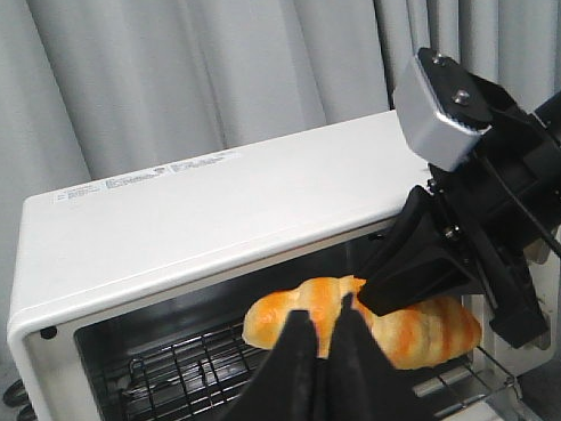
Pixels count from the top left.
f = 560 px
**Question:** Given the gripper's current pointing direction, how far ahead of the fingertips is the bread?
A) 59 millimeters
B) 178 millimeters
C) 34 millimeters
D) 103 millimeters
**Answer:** B)

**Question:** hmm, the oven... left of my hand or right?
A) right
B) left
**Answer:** B)

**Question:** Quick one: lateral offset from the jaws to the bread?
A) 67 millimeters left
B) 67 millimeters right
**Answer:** B)

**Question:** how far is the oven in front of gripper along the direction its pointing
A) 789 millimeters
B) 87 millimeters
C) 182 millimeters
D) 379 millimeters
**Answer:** C)

